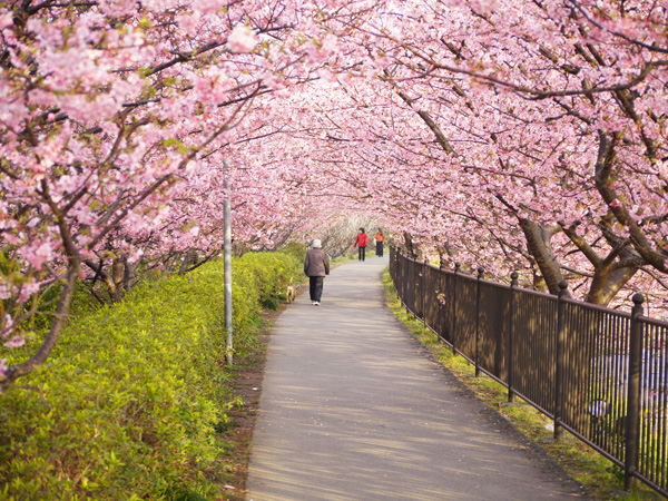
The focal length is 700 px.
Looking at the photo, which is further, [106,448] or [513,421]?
[513,421]

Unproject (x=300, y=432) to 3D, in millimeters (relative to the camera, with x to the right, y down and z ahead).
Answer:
(-328, 1760, 6785)

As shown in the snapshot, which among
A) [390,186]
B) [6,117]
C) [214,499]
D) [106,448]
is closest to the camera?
[6,117]

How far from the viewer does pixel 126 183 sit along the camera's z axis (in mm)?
3576

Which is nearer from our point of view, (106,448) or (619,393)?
(106,448)

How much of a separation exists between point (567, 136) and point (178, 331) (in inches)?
193

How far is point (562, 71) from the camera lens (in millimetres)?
7102

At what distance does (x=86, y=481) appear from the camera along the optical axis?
347 centimetres

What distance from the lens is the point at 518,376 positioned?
787 centimetres

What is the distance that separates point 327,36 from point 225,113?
4558mm

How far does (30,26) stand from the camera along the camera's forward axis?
8.48 feet

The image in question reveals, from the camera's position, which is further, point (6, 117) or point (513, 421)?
point (513, 421)

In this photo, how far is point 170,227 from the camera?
37.6 ft

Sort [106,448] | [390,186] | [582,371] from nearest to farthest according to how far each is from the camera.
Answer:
[106,448] < [582,371] < [390,186]

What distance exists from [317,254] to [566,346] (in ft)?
44.3

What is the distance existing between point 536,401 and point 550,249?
2.41 meters

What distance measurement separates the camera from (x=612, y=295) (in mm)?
8500

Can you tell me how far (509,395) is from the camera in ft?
26.9

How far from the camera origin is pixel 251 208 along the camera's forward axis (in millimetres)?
14633

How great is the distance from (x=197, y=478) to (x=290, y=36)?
4366mm

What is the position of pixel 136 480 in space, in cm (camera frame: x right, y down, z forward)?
(-117, 136, 415)

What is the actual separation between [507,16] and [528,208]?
322cm

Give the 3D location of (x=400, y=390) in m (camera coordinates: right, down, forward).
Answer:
(0.82, 1.73, 8.70)
